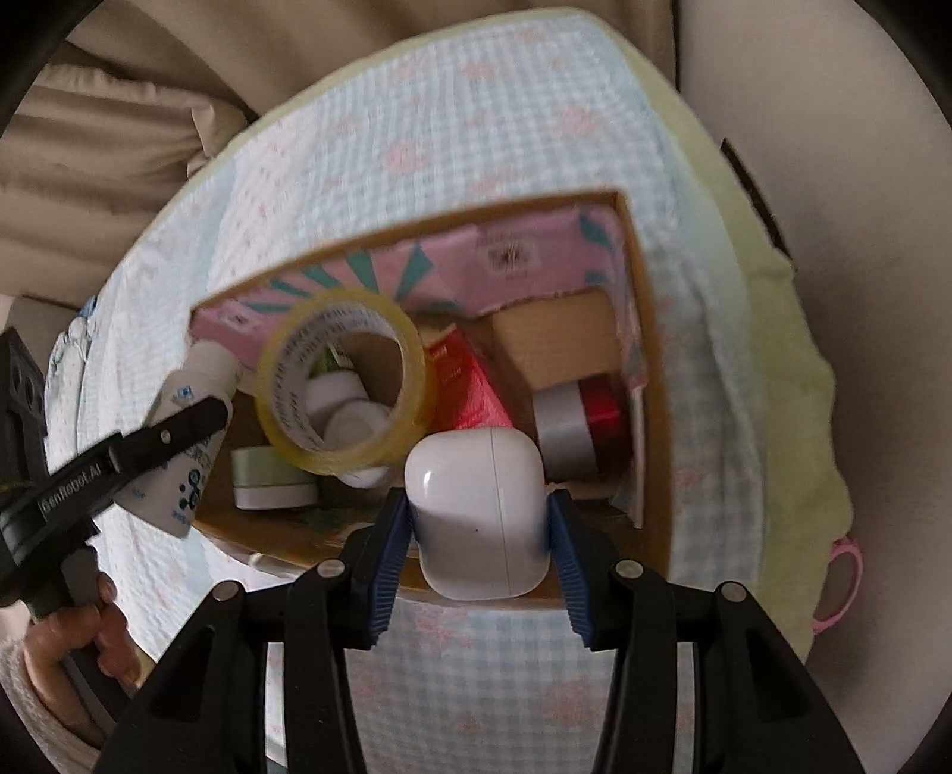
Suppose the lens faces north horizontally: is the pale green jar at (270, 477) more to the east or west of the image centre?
West.

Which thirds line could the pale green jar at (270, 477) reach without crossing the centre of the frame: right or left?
Left.

